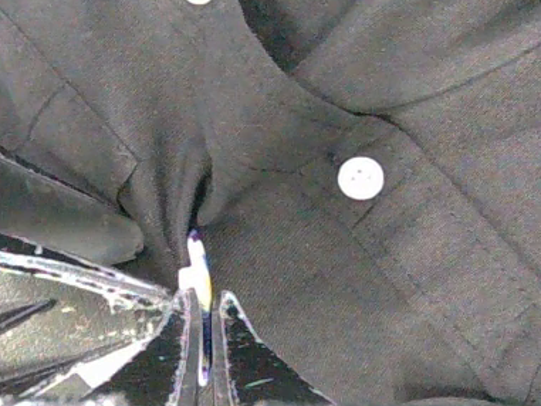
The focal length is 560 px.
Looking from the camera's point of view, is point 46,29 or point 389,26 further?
point 46,29

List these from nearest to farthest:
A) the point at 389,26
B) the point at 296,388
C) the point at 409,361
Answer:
the point at 296,388
the point at 389,26
the point at 409,361

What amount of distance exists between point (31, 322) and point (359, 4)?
4.05 inches

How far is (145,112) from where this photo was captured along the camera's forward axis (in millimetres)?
153

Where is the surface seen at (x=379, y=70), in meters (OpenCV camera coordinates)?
(0.024, -0.029, 0.127)

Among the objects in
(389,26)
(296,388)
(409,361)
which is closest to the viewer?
(296,388)

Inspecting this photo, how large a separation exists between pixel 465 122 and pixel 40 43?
0.120 meters

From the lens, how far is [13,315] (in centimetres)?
11.8

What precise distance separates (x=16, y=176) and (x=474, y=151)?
0.380 ft

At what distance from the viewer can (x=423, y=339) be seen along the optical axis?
14.9cm

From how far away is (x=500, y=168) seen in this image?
0.449 ft

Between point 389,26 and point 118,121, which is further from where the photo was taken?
point 118,121

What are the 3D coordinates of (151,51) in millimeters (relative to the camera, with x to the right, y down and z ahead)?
(-33, -41, 153)

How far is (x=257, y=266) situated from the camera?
0.158 metres

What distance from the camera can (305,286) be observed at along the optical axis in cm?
15.6

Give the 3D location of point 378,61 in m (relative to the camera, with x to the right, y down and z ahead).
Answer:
(0.023, -0.031, 0.127)

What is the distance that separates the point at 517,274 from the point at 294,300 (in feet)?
0.186

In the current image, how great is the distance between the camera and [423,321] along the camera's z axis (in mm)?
148

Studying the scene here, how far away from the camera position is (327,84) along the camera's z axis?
0.126 metres

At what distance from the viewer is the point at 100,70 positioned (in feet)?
0.514

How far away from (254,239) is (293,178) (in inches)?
0.83

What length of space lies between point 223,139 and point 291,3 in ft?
0.119

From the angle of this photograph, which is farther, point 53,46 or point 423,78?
point 53,46
